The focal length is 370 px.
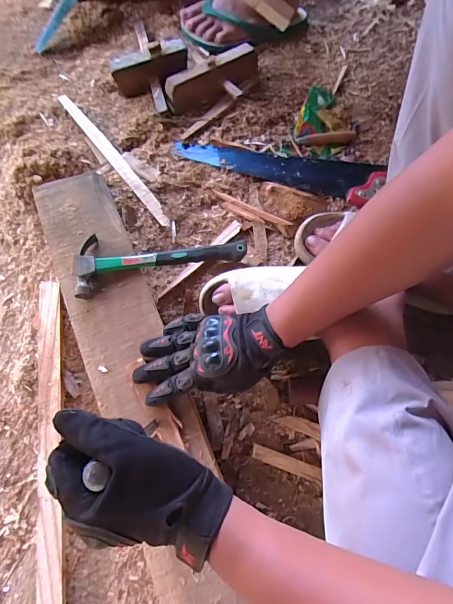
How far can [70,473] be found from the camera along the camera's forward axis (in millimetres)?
273

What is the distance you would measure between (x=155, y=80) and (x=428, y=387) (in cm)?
70.6

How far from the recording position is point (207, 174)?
26.93 inches

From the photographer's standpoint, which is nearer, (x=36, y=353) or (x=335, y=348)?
(x=335, y=348)

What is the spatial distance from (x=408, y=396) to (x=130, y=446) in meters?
0.277

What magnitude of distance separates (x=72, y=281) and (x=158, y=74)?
445 millimetres

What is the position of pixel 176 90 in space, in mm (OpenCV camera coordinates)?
(-94, -397, 703)

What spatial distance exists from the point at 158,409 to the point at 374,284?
31.6 cm

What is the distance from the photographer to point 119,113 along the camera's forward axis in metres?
0.728

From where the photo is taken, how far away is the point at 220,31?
0.782m

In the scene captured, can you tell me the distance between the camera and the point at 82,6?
2.703ft

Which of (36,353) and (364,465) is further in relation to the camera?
(36,353)

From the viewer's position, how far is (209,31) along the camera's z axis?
783 millimetres

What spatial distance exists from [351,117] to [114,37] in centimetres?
52.8

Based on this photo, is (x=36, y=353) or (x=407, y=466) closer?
(x=407, y=466)

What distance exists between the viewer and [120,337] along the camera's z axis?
54.3 centimetres

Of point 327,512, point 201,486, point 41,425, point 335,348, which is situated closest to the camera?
point 201,486

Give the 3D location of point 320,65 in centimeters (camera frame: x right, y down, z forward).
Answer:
(19.5, -49.1, 77.6)

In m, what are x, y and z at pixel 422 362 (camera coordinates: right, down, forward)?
(0.312, 0.096, 0.594)

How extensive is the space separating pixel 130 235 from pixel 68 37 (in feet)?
1.709

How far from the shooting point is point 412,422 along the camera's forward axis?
362 millimetres

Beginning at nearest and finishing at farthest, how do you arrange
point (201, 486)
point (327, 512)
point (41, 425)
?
point (201, 486) < point (327, 512) < point (41, 425)

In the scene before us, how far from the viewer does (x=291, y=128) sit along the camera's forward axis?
719mm
